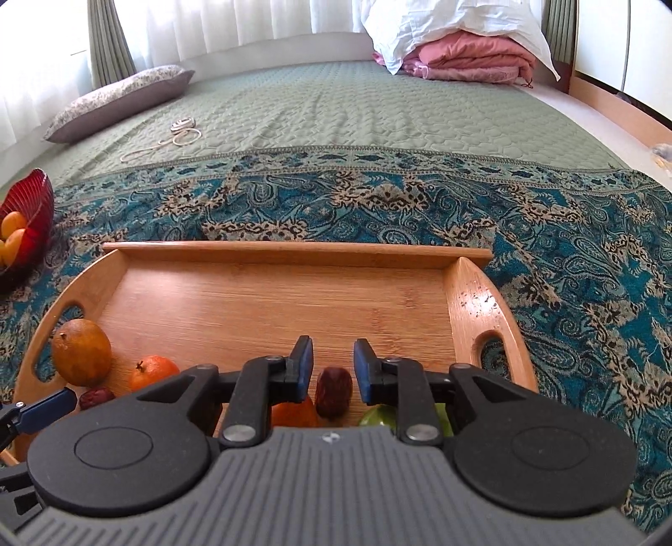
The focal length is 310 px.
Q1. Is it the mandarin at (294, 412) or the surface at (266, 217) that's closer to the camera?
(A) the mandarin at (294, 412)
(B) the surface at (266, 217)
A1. (A) the mandarin at (294, 412)

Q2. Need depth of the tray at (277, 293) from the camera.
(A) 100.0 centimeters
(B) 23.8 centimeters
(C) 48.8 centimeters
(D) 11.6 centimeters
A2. (B) 23.8 centimeters

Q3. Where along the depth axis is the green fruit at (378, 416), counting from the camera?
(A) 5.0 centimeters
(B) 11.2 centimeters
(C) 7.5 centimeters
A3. (B) 11.2 centimeters

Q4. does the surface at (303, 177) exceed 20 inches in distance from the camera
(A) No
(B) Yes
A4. (A) No

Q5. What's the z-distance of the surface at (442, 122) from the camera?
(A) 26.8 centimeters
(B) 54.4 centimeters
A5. (B) 54.4 centimeters

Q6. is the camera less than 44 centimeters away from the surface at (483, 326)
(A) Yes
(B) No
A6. (A) Yes

